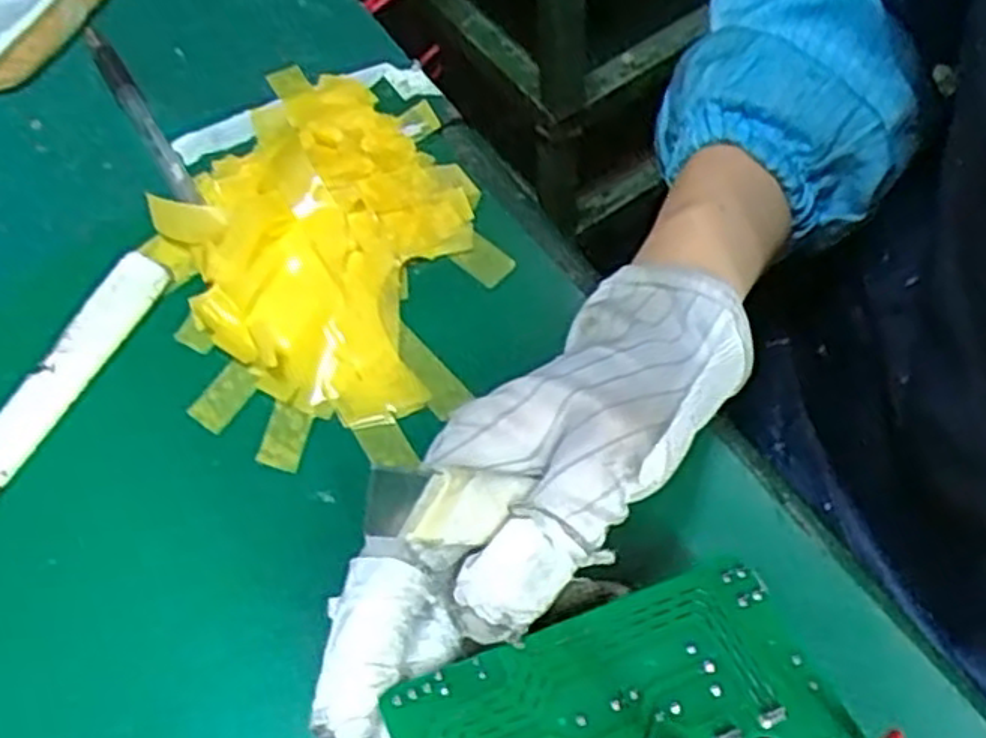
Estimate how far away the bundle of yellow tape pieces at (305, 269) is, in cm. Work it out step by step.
Endpoints: (295, 67), (295, 471)
Actual span ≈ 15.5 cm
Span in the image = 471 − 67 = 404 px
Focal length ≈ 920 px
Depth = focal length × actual span / span in the image = 920 × 15.5 / 404 = 35.3 cm
